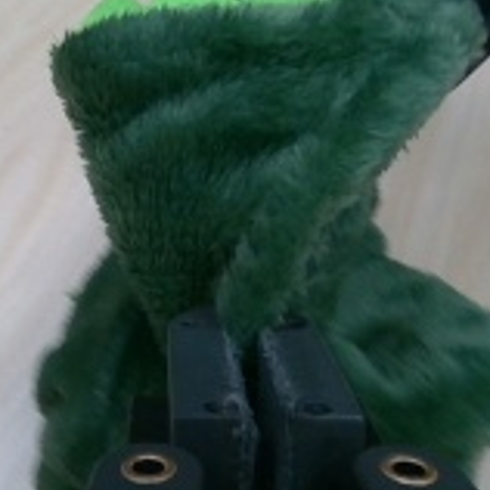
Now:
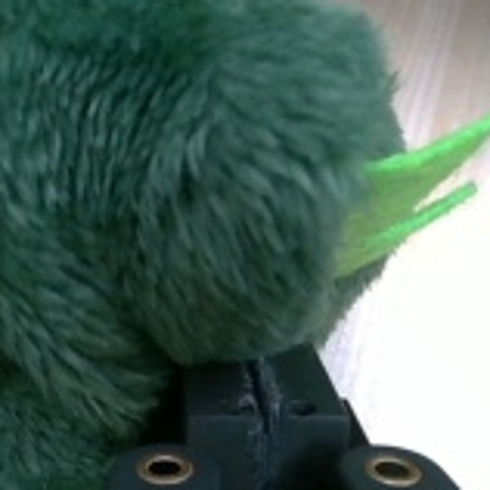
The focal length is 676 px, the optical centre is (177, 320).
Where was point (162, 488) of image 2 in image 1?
on the gripper
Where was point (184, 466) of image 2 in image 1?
on the gripper
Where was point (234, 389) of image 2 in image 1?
on the gripper
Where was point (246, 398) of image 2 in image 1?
on the gripper
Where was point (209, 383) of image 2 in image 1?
on the gripper
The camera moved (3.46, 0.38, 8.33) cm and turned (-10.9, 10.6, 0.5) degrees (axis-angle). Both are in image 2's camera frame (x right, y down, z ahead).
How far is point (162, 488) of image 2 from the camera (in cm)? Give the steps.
Same point in image 1: it moves with the camera, so can't triangulate
Estimated depth ≈ 6.9 cm
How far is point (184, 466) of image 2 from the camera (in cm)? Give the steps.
Same point in image 1: it moves with the camera, so can't triangulate
Estimated depth ≈ 7.2 cm
